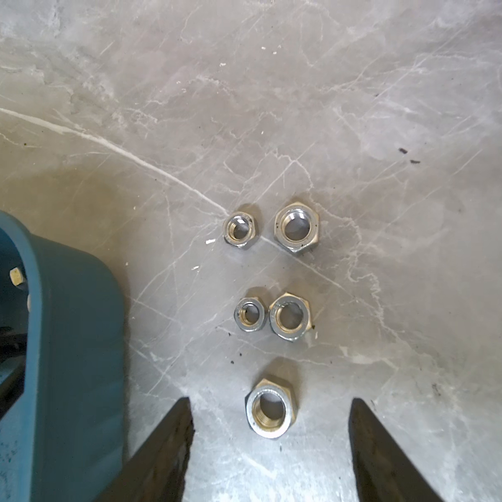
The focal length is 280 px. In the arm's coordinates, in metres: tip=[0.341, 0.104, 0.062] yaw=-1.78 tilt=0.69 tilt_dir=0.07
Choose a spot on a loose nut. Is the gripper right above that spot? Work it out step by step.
Loose nut: pixel (269, 411)
Going straight down, the gripper lands at: (290, 376)
Gap right in the image ≈ -0.011 m
Gap up in the image ≈ -0.016 m
Image right, in the arm's axes = (cos(yaw), sin(yaw)) = (cos(-1.78), sin(-1.78)) = (-0.208, -0.978)
Image up, in the arm's axes = (-sin(yaw), cos(yaw)) = (0.978, -0.208)
Move = gap right × image right + gap up × image up = -0.011 × (-0.208, -0.978) + (-0.016) × (0.978, -0.208) = (-0.013, 0.014) m
New position = tip + move = (0.341, 0.104) + (-0.013, 0.014) = (0.328, 0.118) m
Distance to move = √((-0.013)² + 0.014²) = 0.019 m
Lined up (within 0.02 m)? 0.019 < 0.02, so yes
